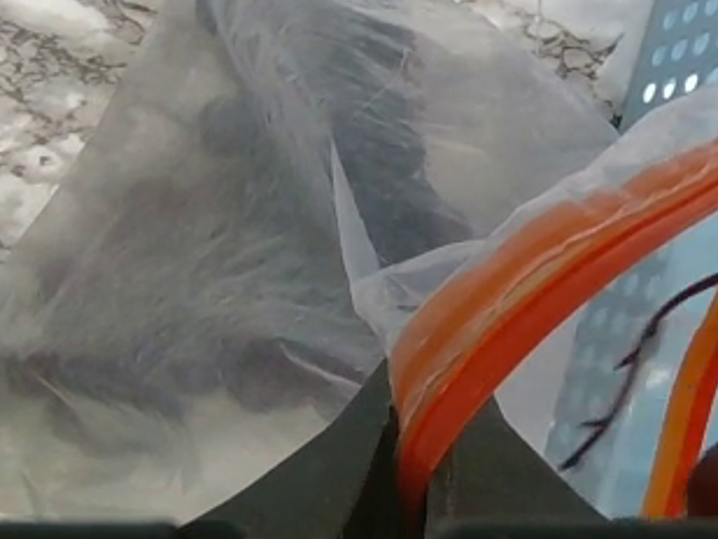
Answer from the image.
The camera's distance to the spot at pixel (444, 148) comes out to 34.0 cm.
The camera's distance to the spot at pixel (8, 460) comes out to 32.8 cm.
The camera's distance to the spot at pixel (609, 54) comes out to 36.2 cm.
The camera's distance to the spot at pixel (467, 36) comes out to 34.4 cm.
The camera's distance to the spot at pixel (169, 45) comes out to 32.6 cm.
